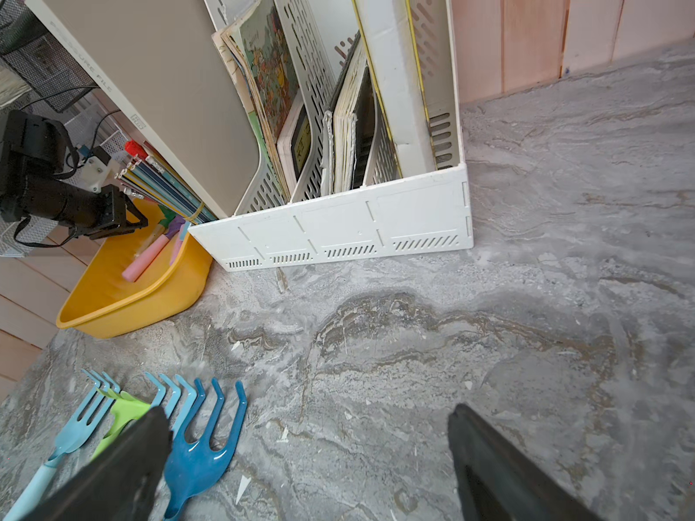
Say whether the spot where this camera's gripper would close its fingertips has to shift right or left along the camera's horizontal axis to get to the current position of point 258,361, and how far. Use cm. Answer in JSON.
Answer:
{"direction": "left", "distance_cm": 8.9}

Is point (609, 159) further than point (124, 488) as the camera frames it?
Yes

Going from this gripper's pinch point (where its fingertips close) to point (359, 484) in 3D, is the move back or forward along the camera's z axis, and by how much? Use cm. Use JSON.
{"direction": "forward", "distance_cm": 12.2}

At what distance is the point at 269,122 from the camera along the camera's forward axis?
286mm

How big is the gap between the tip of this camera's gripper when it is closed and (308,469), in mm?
178

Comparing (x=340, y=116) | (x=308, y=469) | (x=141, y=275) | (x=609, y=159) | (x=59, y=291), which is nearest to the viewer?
(x=308, y=469)

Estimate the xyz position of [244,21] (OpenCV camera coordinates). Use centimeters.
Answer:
(-8.8, -18.9, 23.4)

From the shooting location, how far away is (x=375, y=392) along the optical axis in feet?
0.828

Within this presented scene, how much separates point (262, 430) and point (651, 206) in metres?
0.376

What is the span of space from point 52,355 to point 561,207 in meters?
0.805

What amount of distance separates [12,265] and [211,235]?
0.575 metres

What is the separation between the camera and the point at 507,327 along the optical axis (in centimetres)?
25.0

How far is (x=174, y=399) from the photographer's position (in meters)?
0.318

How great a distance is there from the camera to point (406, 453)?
0.721 feet

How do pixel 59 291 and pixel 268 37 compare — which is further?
pixel 59 291

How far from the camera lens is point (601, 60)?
0.417 meters

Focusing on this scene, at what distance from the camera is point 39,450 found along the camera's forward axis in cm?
35.1

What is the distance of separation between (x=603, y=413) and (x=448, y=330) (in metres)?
0.099

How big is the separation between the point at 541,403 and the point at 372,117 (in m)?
0.272

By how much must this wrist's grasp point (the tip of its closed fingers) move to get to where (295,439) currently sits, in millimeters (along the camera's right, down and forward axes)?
(-35, 96, 156)

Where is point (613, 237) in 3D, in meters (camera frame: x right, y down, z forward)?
(0.212, -0.017, 0.265)

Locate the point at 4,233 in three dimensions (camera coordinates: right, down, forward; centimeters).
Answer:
(-64.7, -4.7, 46.7)

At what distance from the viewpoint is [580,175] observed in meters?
0.311

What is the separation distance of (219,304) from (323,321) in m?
0.174

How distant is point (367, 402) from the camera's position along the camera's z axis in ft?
0.821

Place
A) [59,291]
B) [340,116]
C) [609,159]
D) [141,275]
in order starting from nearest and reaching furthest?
[340,116] → [609,159] → [141,275] → [59,291]

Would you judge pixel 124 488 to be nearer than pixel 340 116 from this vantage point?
Yes
